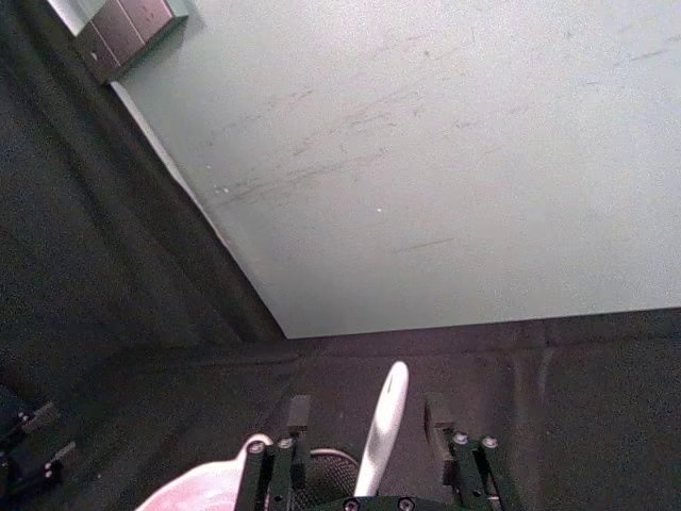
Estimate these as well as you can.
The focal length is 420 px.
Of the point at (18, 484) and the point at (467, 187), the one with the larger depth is the point at (467, 187).
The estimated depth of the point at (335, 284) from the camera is 93 cm.
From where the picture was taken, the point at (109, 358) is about 88 cm away.
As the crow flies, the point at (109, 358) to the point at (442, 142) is 79 cm.
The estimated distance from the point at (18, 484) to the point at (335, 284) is 63 cm.
